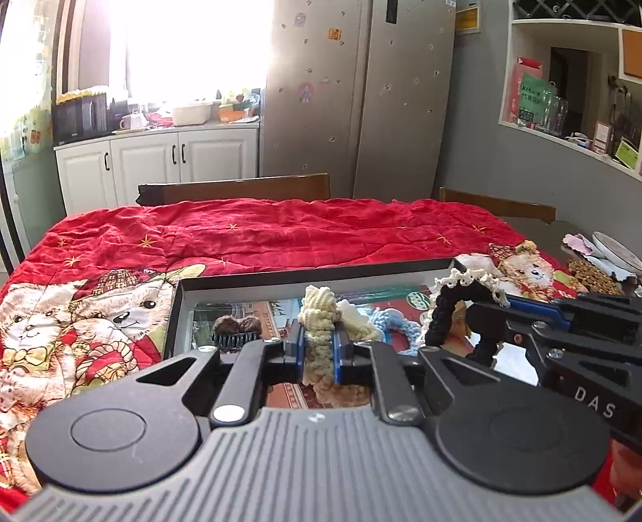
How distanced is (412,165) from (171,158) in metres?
1.32

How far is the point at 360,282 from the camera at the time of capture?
321 millimetres

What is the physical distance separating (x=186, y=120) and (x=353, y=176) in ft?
3.36

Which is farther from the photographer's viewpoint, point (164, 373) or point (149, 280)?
point (149, 280)

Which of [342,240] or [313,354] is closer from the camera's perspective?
[313,354]

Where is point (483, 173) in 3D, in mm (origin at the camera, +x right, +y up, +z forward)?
(779, 382, 1212)

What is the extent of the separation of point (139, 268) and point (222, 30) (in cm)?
200.7

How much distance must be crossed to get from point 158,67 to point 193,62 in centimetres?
26.8

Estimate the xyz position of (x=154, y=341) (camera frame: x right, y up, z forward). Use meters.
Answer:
(-0.151, -0.080, 0.239)

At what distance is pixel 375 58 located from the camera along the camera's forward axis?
1129mm

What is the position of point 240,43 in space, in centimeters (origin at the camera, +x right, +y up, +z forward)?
(-52.3, 143.7, 161.0)

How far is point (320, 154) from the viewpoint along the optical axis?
1323 mm

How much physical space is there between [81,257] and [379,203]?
1.749 ft

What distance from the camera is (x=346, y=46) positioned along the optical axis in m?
1.08

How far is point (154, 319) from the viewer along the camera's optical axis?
0.27 metres

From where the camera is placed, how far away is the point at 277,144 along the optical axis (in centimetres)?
126.7

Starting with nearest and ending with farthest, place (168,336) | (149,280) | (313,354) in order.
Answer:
(313,354) < (168,336) < (149,280)

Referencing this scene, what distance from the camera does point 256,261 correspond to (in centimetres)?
37.8

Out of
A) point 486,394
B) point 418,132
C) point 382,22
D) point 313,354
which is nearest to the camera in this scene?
point 486,394

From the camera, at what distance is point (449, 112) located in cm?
136.1

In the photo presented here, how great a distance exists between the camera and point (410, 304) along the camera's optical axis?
1.027 ft

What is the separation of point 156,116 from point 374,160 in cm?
130.5

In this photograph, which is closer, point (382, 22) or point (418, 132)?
point (382, 22)
